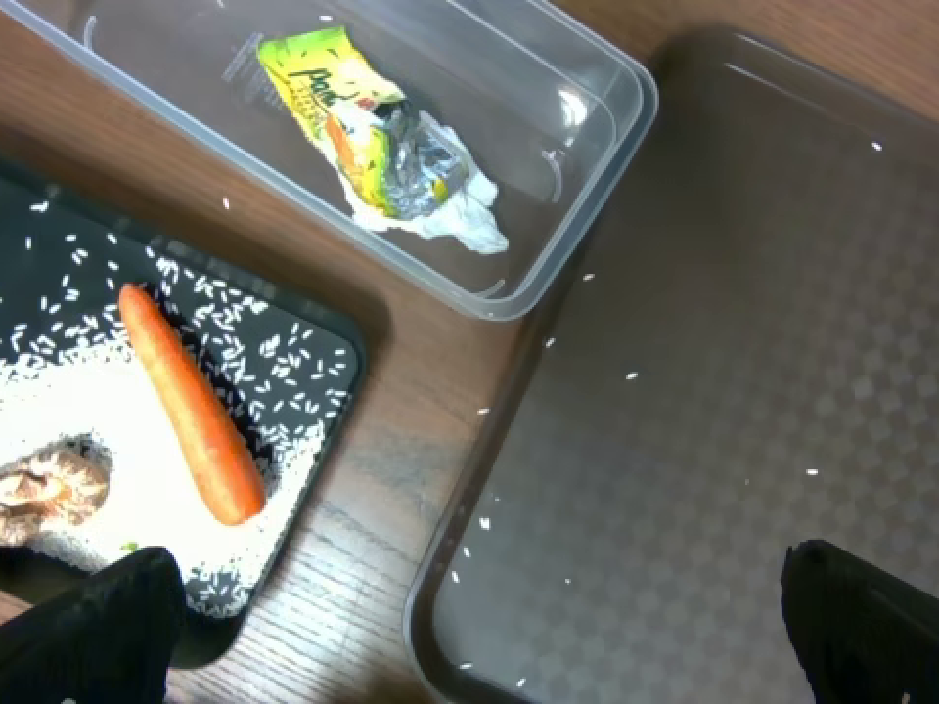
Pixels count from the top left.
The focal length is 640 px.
Seen from the wrist camera, the brown serving tray at pixel column 806, row 358 is offset from the fingertips by 7.3 inches to the right.
Measured along the approach axis, the fingertips are short of the brown serving tray at pixel column 806, row 358 by 10.1 inches.
